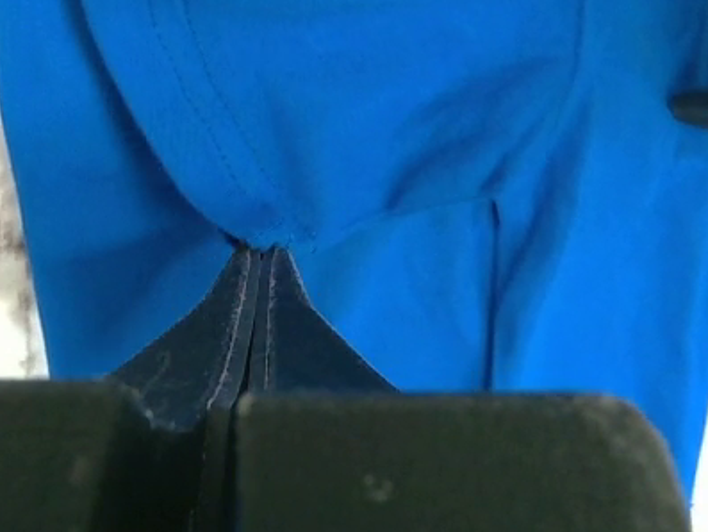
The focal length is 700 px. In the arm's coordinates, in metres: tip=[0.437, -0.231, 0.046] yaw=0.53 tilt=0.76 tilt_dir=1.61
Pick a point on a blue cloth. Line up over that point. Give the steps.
Blue cloth: pixel (366, 8)
Spot straight below the gripper: (242, 246)
Error right in the picture ~ 0.030 m
Error up in the picture ~ 0.053 m
Picture right, in the arm's axes = (cos(yaw), sin(yaw)) = (cos(0.53), sin(0.53)) = (0.863, 0.506)
Picture up, in the arm's axes = (-sin(yaw), cos(yaw)) = (-0.506, 0.863)
Move = error right * picture right + error up * picture up = 0.030 * (0.863, 0.506) + 0.053 * (-0.506, 0.863) = (-0.001, 0.061) m
Goal = tip + move = (0.437, -0.231) + (-0.001, 0.061) = (0.436, -0.170) m
Distance to move = sqrt((-0.001)**2 + 0.061**2) = 0.061 m
Lined up before moving (within 0.02 m)? 0.061 >= 0.02, so no
